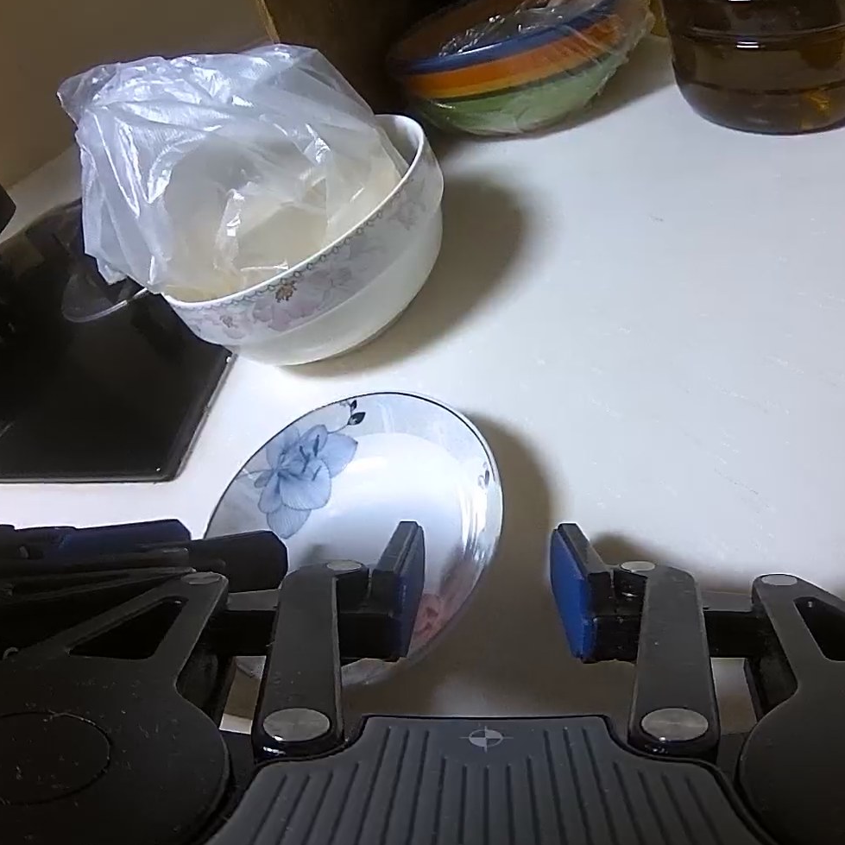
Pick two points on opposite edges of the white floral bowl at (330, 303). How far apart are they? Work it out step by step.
Real size ≈ 10.6 cm
Edges: (232, 347), (440, 172)
Apparent size = √((440 − 232)² + (347 − 172)²) = 272 px
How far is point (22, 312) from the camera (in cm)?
48.9
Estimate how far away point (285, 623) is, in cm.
7.8
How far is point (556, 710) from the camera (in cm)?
15.0
